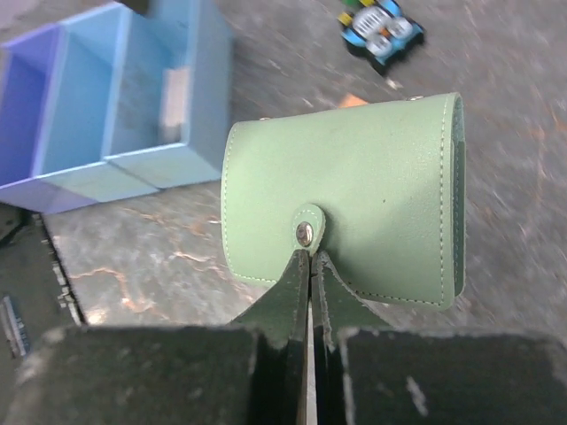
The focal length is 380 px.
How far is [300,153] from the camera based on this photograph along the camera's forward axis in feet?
0.504

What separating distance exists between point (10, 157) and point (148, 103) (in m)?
0.149

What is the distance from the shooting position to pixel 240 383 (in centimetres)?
3.2

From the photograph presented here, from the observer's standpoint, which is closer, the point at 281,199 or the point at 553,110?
the point at 281,199

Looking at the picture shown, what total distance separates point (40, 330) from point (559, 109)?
489mm

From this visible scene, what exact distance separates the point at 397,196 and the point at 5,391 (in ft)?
1.375

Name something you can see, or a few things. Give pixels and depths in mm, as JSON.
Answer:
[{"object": "wallet", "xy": [349, 195], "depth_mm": 140}, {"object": "small toy car", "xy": [380, 27], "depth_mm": 322}]

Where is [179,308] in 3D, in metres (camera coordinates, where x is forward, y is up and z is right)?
(0.335, -0.082, -0.088)

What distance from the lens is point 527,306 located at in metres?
0.237

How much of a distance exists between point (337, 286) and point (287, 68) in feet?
1.019

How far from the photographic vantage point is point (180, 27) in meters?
0.389

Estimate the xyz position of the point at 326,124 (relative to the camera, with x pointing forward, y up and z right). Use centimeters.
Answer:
(15.1, 3.5, 1.7)

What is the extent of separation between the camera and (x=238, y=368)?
3.3cm

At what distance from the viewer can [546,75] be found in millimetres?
275

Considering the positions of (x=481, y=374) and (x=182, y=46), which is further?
(x=182, y=46)

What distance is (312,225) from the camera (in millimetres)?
144

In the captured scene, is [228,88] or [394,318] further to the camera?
[228,88]

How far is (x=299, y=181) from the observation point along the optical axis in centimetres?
15.2
